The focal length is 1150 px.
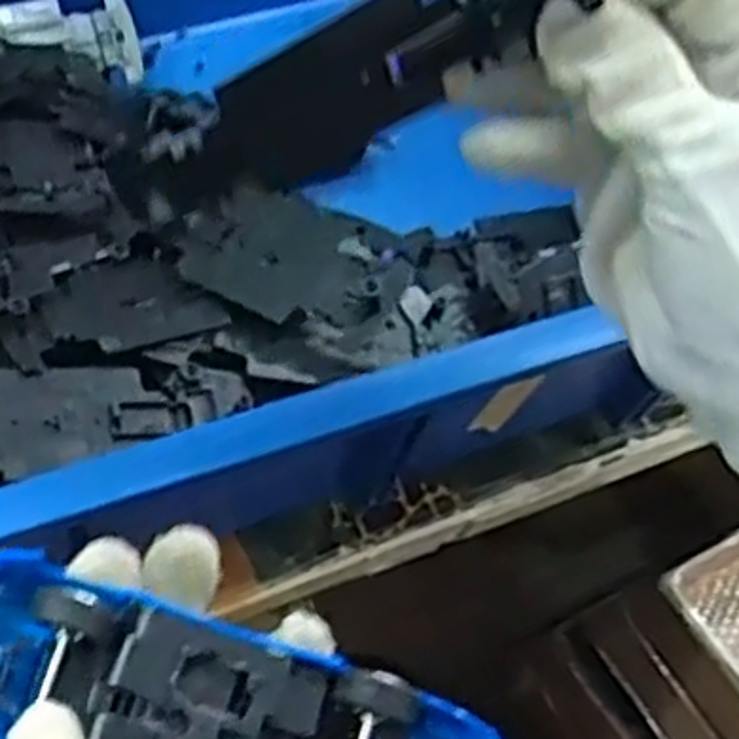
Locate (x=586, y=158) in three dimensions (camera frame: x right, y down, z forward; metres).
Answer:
(0.054, -0.053, 0.316)

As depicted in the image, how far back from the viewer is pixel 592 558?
1299mm

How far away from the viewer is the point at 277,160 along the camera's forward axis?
1.817ft

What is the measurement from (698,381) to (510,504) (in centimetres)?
18.7

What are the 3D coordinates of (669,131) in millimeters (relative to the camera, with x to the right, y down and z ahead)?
(70, -55, 300)

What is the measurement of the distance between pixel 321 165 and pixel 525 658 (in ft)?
1.311

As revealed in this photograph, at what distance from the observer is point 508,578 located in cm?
136.9

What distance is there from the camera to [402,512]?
1.620ft

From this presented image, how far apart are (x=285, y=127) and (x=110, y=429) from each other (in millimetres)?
197

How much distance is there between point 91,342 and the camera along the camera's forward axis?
1.424ft

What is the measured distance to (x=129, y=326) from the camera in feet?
1.451

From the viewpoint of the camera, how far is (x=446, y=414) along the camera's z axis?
0.489m

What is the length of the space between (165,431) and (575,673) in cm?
45.9

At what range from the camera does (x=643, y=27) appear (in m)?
0.308

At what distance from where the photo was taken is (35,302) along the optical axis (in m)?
0.434

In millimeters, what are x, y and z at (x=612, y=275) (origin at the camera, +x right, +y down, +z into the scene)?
(68, -25, 351)
